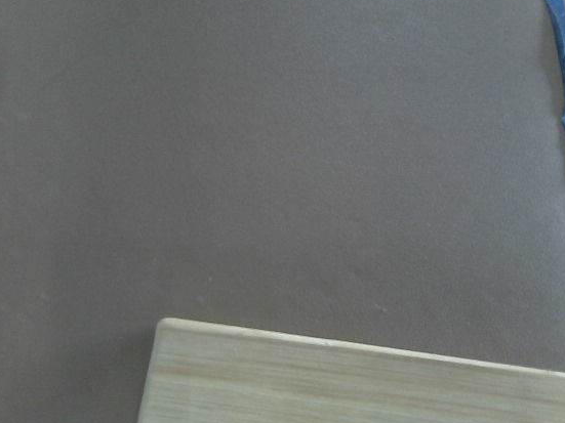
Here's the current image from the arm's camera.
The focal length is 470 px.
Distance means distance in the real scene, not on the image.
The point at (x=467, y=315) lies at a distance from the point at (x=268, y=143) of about 113mm.
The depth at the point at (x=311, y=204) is 208mm.
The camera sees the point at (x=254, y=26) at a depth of 232mm.
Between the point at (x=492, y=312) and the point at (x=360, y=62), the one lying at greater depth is the point at (x=360, y=62).
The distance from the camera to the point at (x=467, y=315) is 194mm.
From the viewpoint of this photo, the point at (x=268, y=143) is 216mm away.
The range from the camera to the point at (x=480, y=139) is 214mm.
